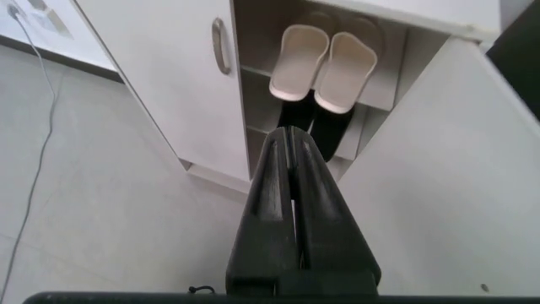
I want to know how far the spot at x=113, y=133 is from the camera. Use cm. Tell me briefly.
The estimated depth of the spot at x=113, y=133 from the camera is 124.0 cm.
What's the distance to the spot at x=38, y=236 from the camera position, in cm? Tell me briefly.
The z-distance from the camera to the spot at x=38, y=236 is 105.7 cm.
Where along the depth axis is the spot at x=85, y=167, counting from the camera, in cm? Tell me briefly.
The spot at x=85, y=167 appears at a camera distance of 117.6 cm.
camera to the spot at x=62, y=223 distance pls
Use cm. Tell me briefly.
In this image, the depth of the spot at x=62, y=223 is roughly 107.8 cm.
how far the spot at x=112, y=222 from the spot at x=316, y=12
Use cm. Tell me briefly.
The Euclidean distance from the spot at x=112, y=222 to the spot at x=316, y=12 measures 103.2 cm.
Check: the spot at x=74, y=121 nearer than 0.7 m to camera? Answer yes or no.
no
